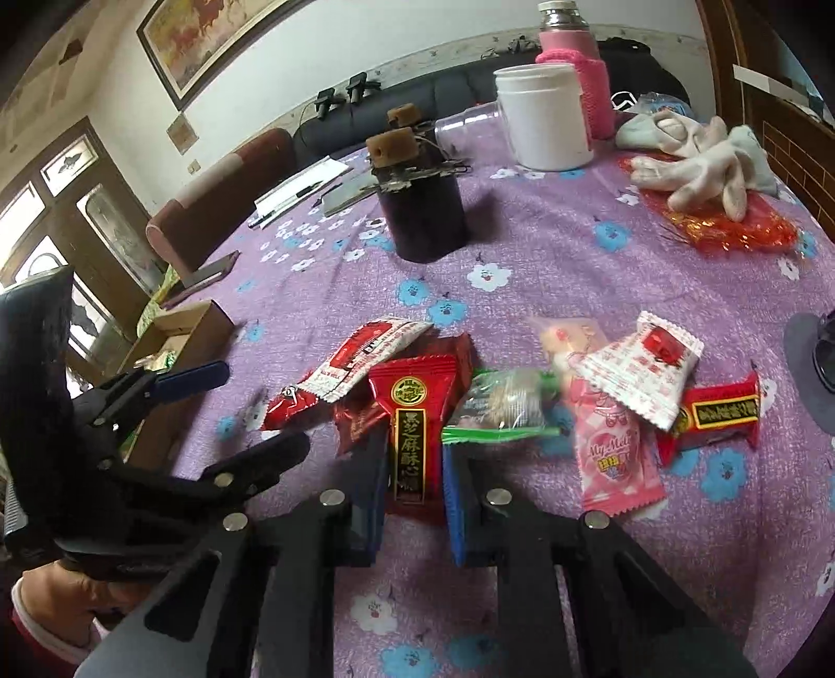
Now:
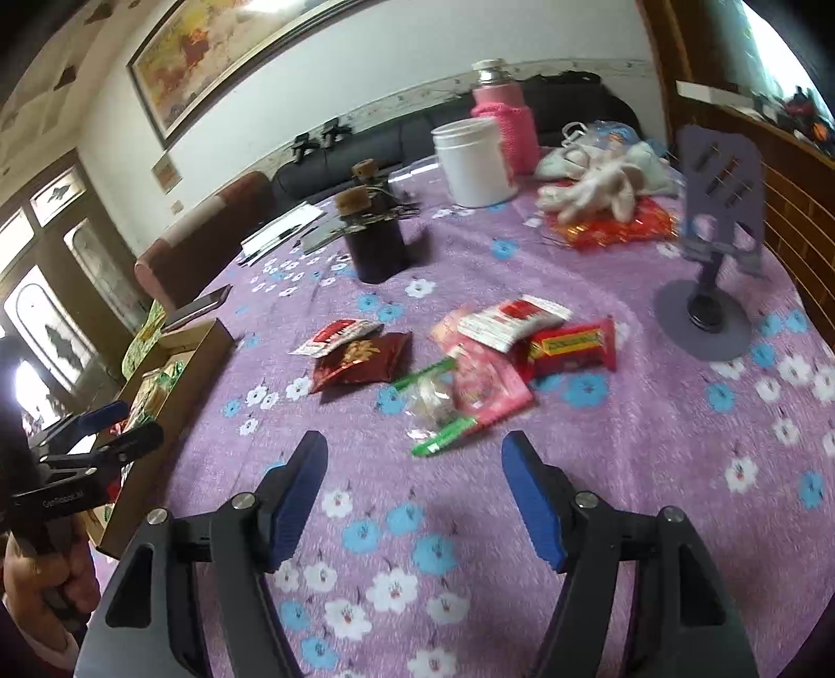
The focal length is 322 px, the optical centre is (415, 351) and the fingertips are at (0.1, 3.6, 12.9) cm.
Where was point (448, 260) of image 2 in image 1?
[526, 239]
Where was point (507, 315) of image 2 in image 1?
[658, 359]
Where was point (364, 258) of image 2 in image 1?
[407, 227]
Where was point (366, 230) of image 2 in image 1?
[411, 189]
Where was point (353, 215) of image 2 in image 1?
[392, 167]
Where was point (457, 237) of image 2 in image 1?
[541, 209]
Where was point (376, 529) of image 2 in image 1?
[430, 658]
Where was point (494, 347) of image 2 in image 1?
[650, 419]
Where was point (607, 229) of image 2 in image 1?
[727, 229]
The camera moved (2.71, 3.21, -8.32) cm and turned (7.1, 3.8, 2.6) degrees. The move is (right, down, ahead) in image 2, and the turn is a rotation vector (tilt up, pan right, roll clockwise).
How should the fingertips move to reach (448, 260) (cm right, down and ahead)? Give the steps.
Same point in image 1: (526, 239)
Lens distortion: too large to triangulate
Depth by eye ≈ 29.3 cm
Right of the camera ≈ 3.1 cm
Down from the camera ≈ -8.5 cm
From the fingertips = (right, down, depth) - fingertips = (3.1, -8.5, 29.3) - (0.1, 3.6, 12.9) = (3.0, -12.1, 16.4) cm
Between the fingers? no
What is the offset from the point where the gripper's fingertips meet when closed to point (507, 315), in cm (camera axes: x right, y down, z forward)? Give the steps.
Same point in image 1: (658, 359)
Lens distortion: too large to triangulate
Depth by eye ≈ 18.0 cm
Right of the camera ≈ 5.3 cm
Down from the camera ≈ -2.0 cm
From the fingertips = (right, down, depth) - fingertips = (5.3, -2.0, 18.0) - (0.1, 3.6, 12.9) = (5.2, -5.6, 5.1) cm
Between the fingers? no
